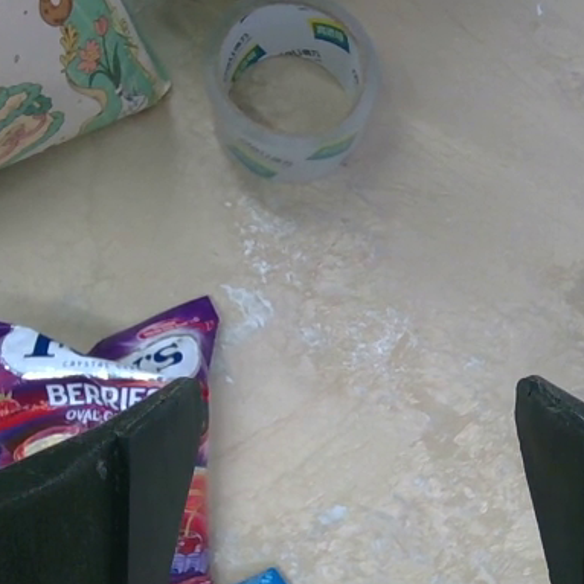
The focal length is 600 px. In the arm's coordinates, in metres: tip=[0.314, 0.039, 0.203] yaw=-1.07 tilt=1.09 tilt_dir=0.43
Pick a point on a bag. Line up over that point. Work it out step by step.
Bag: at (5, 54)
Spot straight below the gripper: (314, 420)
Error right in the picture ≈ -0.136 m
Error up in the picture ≈ 0.146 m
Picture right, in the arm's axes = (cos(yaw), sin(yaw)) = (cos(-1.07), sin(-1.07)) = (0.480, -0.877)
Picture up, in the arm's axes = (-sin(yaw), cos(yaw)) = (0.877, 0.480)
Move = error right · picture right + error up · picture up = -0.136 · (0.480, -0.877) + 0.146 · (0.877, 0.480) = (0.063, 0.189) m
Goal = tip + move = (0.314, 0.039) + (0.063, 0.189) = (0.377, 0.228) m
Distance to move = √(0.063² + 0.189²) = 0.199 m
Lined up to begin with (within 0.02 m)? 0.199 ≥ 0.02, so no
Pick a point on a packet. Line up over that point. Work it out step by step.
Packet: at (41, 392)
Spot straight below the gripper: (314, 420)
Error right in the picture ≈ -0.128 m
Error up in the picture ≈ 0.011 m
Picture right, in the arm's axes = (cos(yaw), sin(yaw)) = (cos(-1.07), sin(-1.07)) = (0.480, -0.877)
Picture up, in the arm's axes = (-sin(yaw), cos(yaw)) = (0.877, 0.480)
Move = error right · picture right + error up · picture up = -0.128 · (0.480, -0.877) + 0.011 · (0.877, 0.480) = (-0.052, 0.118) m
Goal = tip + move = (0.314, 0.039) + (-0.052, 0.118) = (0.262, 0.157) m
Distance to move = √((-0.052)² + 0.118²) = 0.129 m
Lined up to begin with (within 0.02 m)? 0.129 ≥ 0.02, so no
